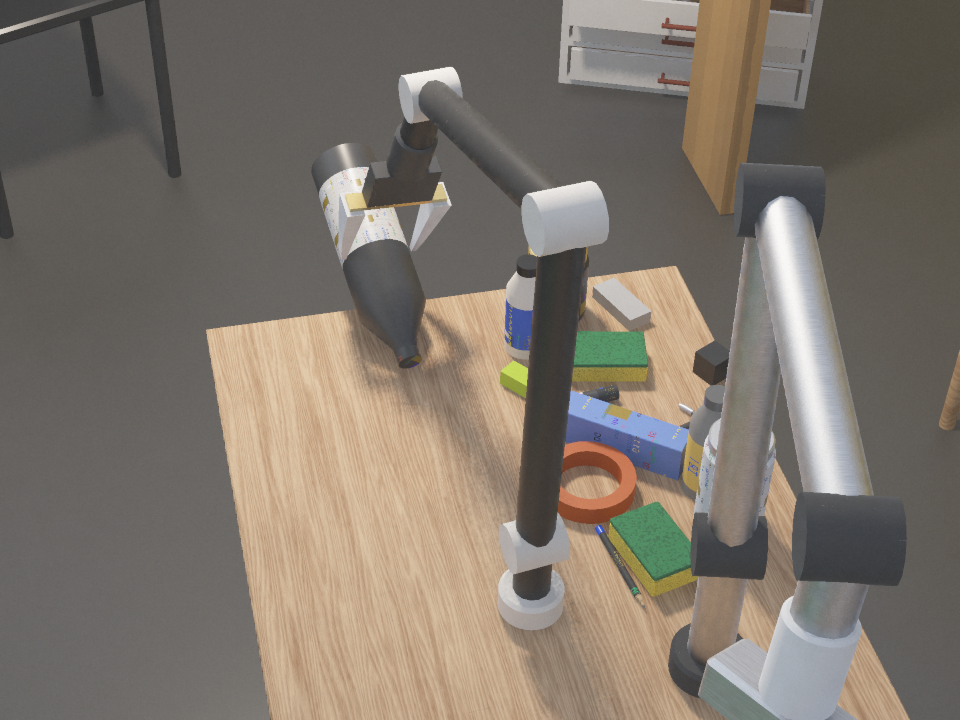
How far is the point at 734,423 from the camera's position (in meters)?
1.458

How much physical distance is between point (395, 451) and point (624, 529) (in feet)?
0.984

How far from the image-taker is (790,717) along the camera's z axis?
3.831ft

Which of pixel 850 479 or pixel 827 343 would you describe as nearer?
pixel 850 479

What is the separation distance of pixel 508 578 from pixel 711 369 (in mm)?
430

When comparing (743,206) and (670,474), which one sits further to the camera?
(670,474)

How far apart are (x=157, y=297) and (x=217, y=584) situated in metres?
0.752

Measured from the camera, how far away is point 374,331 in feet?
6.658

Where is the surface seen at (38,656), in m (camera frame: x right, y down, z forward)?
(-0.685, 0.460, 2.527)

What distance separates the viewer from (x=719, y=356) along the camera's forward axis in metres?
2.005

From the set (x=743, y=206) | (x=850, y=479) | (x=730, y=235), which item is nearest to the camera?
(x=850, y=479)

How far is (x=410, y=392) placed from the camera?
1.998 meters

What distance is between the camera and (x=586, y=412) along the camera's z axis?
1907 mm

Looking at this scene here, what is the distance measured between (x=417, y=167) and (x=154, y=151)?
178.8cm

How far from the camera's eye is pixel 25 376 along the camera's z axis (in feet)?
9.847

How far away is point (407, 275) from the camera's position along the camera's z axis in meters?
2.031

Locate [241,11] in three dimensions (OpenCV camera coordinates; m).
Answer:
(-0.585, -0.855, 3.994)
